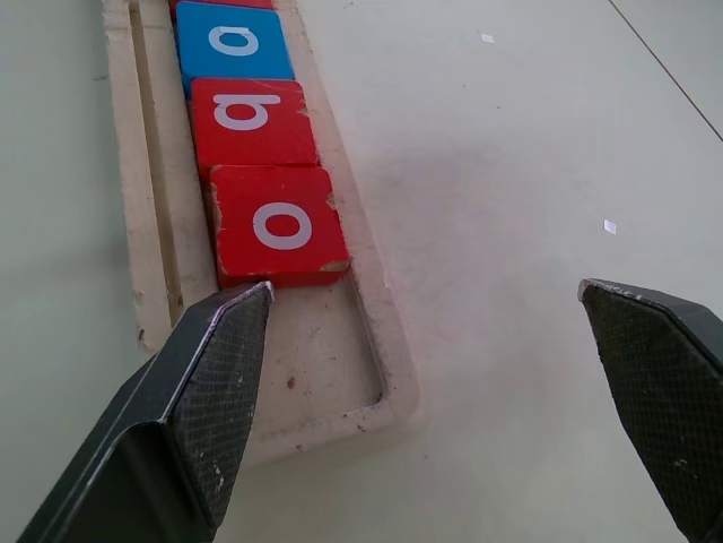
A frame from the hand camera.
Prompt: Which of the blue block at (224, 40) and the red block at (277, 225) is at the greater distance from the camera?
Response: The blue block is the more distant one.

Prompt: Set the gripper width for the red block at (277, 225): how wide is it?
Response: 31 mm, roughly.

